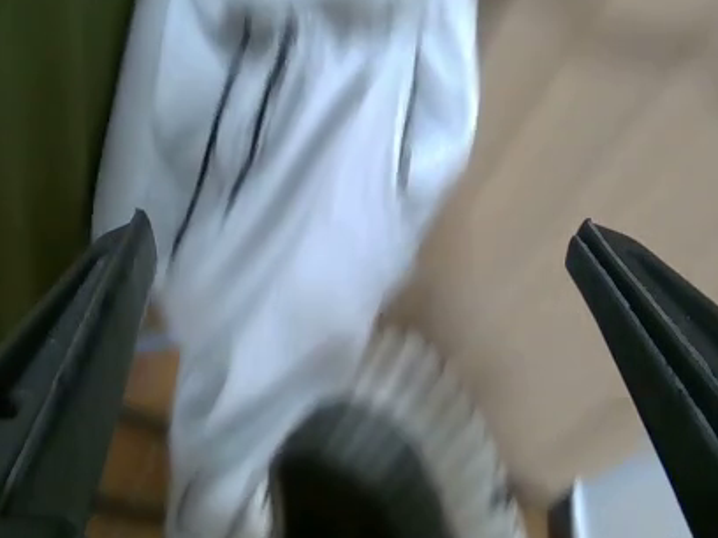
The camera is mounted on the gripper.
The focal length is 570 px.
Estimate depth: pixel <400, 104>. Pixel <400, 104> sits about 331 millimetres away.
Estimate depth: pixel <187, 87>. Pixel <187, 87> sits about 456 millimetres away.
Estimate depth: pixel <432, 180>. Pixel <432, 180> sits about 344 millimetres away.
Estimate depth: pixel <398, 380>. Pixel <398, 380> sits about 888 millimetres away.
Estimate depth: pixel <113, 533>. Pixel <113, 533> sits about 910 millimetres away.
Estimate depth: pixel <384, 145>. Pixel <384, 145> sits about 342 millimetres away.
